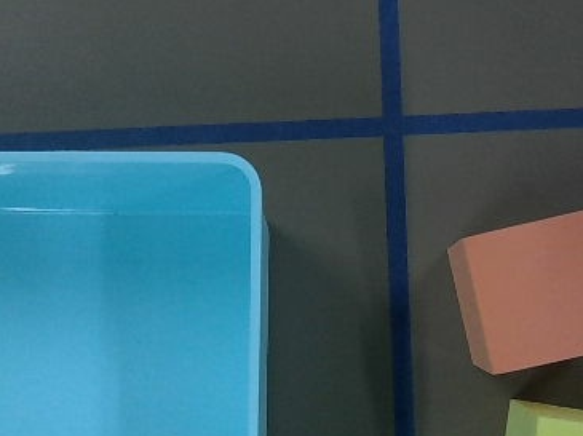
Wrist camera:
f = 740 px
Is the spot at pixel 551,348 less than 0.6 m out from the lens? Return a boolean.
true
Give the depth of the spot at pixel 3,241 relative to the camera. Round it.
0.39 m from the camera.
